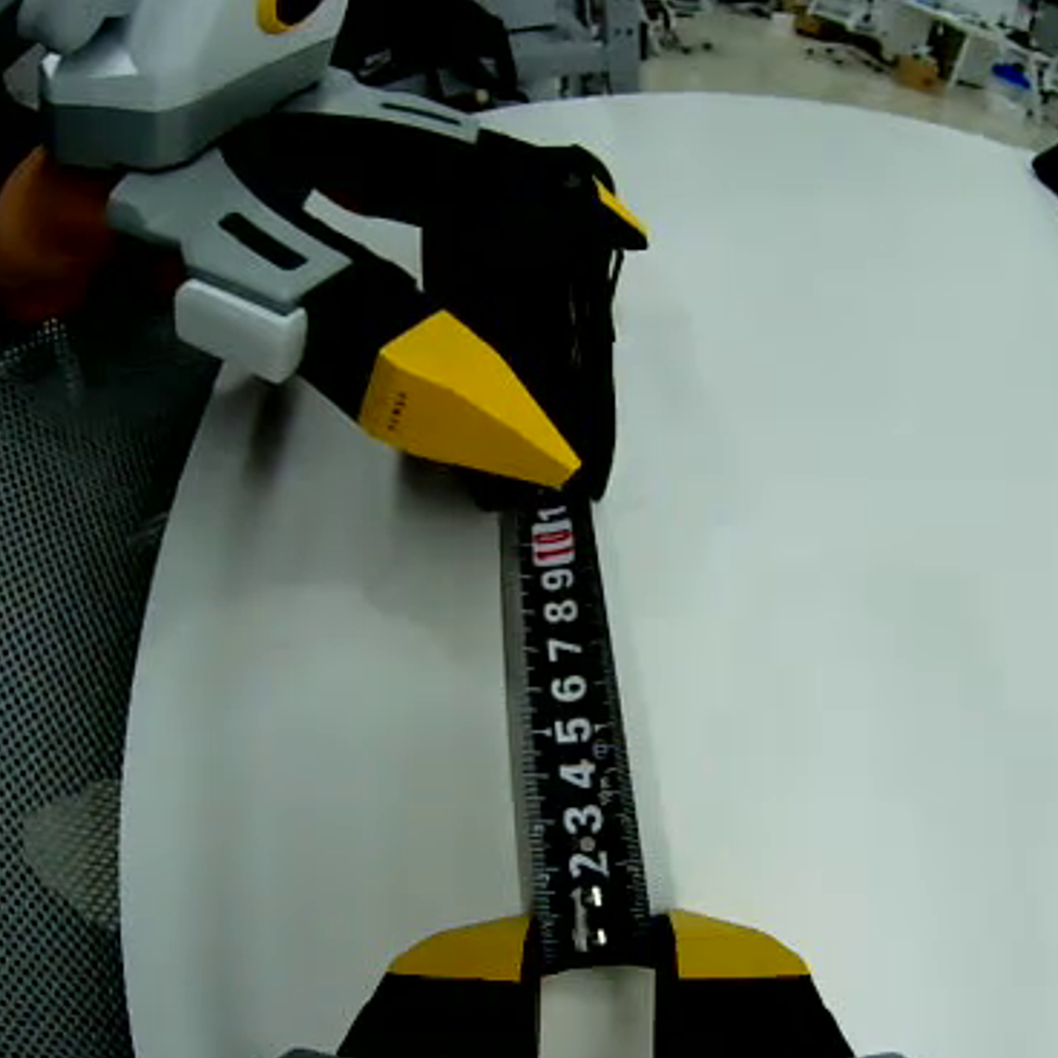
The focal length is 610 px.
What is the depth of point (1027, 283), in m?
0.23
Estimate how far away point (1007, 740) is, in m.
0.14
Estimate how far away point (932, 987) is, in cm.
11.2
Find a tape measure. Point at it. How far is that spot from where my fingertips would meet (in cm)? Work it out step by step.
Where the fingertips would meet: pixel (617, 890), depth ≈ 12.5 cm
Tape measure: pixel (587, 895), depth ≈ 10.6 cm
Ahead = object depth − fingertip depth = 10.6 − 12.5 = -1.9 cm
Right of the fingertips ≈ -0.6 cm
Down from the fingertips ≈ -0.9 cm
Total distance = √(ahead² + right² + down²) = √((-1.9)² + (-0.6)² + (-0.9)²) = 2.2 cm
